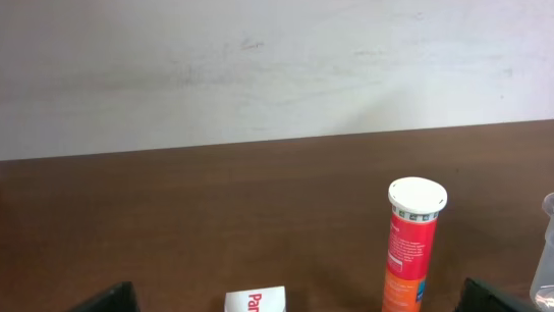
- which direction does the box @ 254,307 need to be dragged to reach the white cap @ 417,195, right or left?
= right
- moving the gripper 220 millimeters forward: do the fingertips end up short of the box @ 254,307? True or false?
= false
